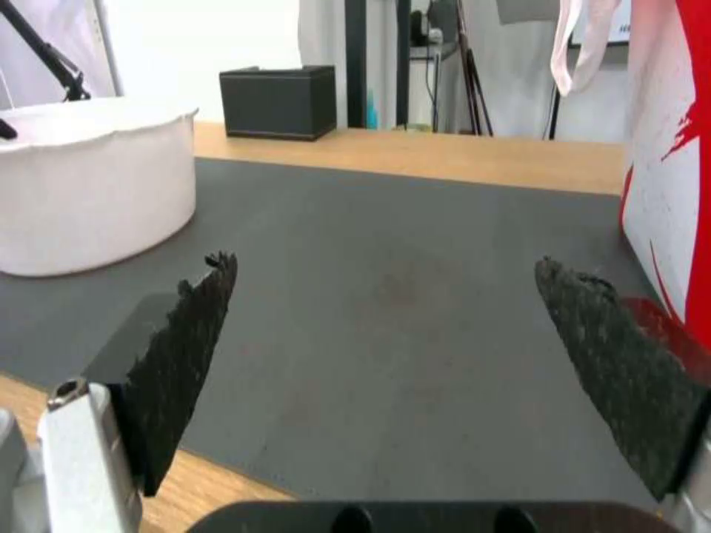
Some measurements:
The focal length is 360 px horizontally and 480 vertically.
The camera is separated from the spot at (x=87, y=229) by 32.4 centimeters.
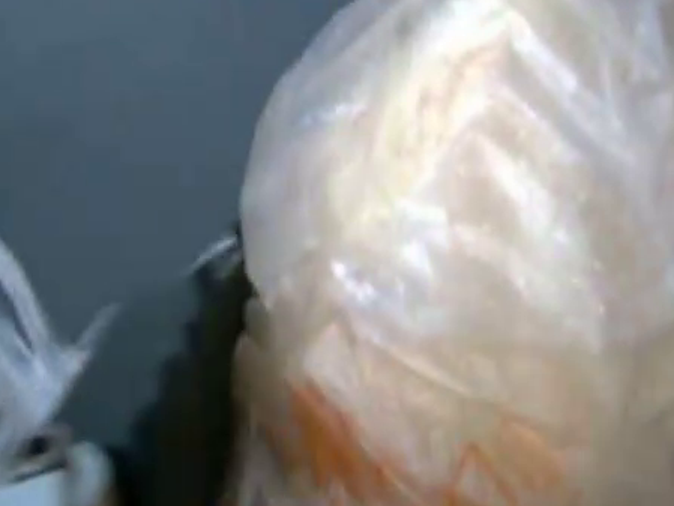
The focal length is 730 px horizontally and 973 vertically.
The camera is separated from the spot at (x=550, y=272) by 8.7 centimeters.
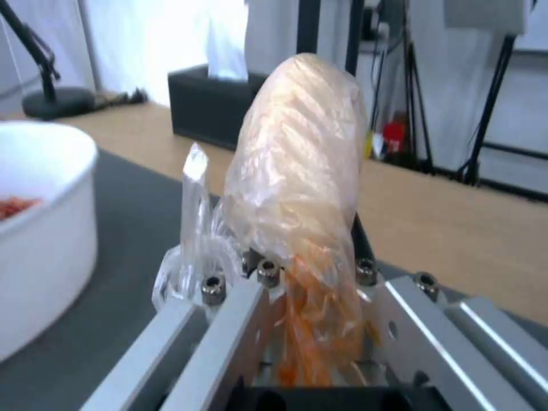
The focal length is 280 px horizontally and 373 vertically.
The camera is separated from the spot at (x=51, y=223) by 22.4 centimeters.
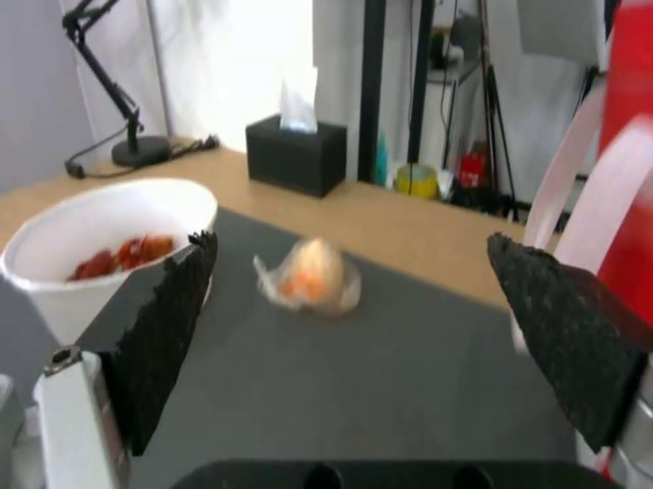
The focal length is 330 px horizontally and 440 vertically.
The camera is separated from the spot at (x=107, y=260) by 46.9 centimeters.
